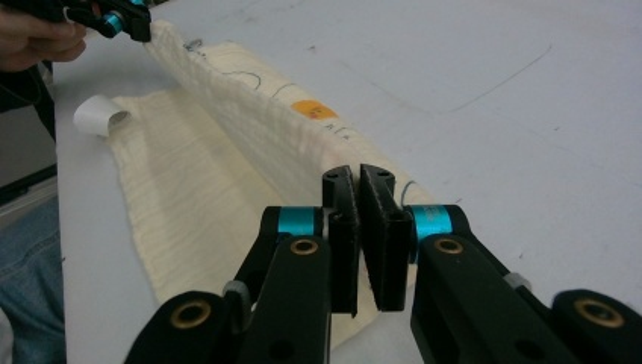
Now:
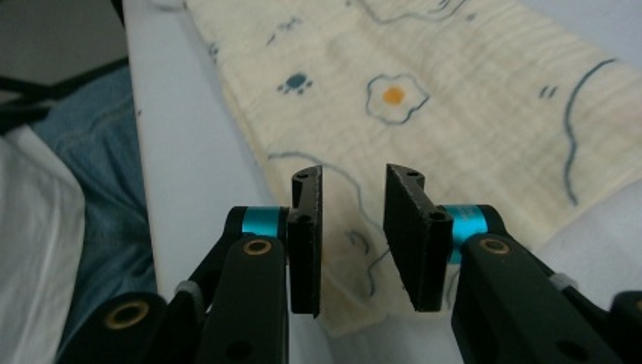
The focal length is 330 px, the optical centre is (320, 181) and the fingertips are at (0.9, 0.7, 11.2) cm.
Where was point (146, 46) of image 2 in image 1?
[73, 194]
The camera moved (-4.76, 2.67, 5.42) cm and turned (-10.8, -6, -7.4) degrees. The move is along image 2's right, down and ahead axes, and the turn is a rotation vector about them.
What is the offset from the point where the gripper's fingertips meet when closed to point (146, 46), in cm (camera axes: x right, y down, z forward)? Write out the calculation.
Same point in image 1: (73, 194)
Lens distortion: small
Corrected for the turn = (73, 194) rotated by (10.8, 6, 7.4) degrees = (123, 104)
Disparity in y = 104 - 46 = 58 px
Pixels from centre = 104 - 181 = -77 px
Depth = (focal length × move down - pixels from centre × move ahead) / disparity = (330 × 2.67 - (-77) × 5.42) / 58 = (881.1 - (-417.34)) / 58 = 1298.44 / 58 = 22.4 cm
Right of the camera ≈ -12.0 cm
Down from the camera ≈ -9.3 cm
From the fingertips = (right, down, depth) - fingertips = (-12.0, -9.3, 22.4) - (0.9, 0.7, 11.2) = (-12.9, -10.0, 11.2) cm
Is that point where the fingertips would close? no
